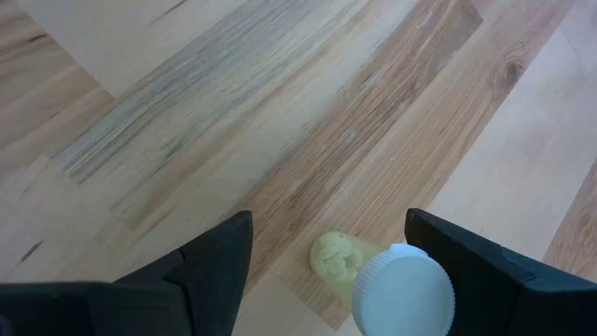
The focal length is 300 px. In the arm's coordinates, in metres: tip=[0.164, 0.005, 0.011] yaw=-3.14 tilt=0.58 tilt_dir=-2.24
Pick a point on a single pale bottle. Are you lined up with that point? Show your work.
Single pale bottle: pixel (401, 294)
Going straight down, the gripper lands at: (304, 219)
Error right in the image ~ -0.002 m
Error up in the image ~ -0.013 m
Image right, in the arm's axes = (cos(yaw), sin(yaw)) = (cos(-3.14), sin(-3.14)) = (-1.000, -0.002)
Image up, in the arm's axes = (-sin(yaw), cos(yaw)) = (0.002, -1.000)
Move = error right * image right + error up * image up = -0.002 * (-1.000, -0.002) + (-0.013) * (0.002, -1.000) = (0.002, 0.013) m
Target = tip + move = (0.164, 0.005) + (0.002, 0.013) = (0.166, 0.018) m
Length of the move = sqrt(0.002**2 + 0.013**2) = 0.013 m
Lined up (within 0.02 m)? 0.013 < 0.02, so yes
